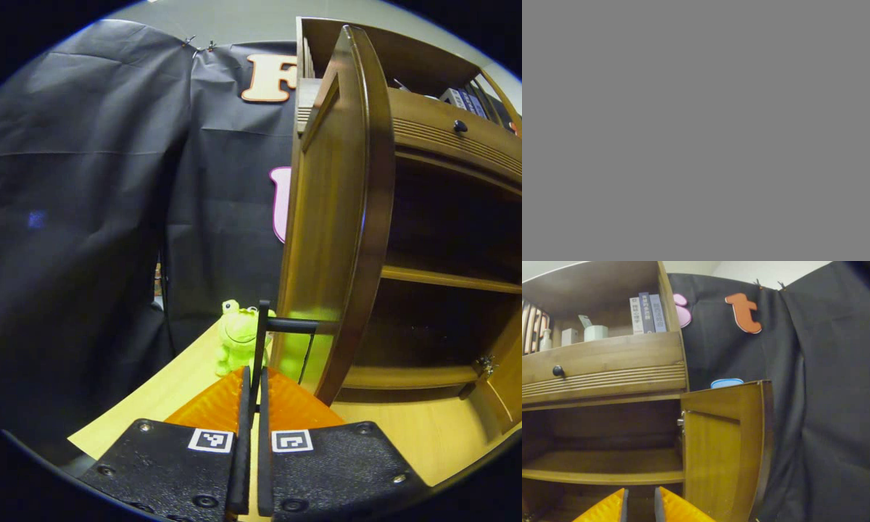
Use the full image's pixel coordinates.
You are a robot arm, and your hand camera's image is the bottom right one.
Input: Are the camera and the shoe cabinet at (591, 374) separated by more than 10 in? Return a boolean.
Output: true
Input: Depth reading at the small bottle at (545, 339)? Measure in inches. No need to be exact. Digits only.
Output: 21
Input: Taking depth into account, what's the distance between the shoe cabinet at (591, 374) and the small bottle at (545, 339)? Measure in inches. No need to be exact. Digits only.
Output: 17
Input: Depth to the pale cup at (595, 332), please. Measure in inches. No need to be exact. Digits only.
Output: 20
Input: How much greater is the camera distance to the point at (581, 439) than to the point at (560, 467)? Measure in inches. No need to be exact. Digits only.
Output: 10
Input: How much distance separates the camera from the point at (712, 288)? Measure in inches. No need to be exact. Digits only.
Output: 38
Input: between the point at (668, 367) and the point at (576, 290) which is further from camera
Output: point at (576, 290)
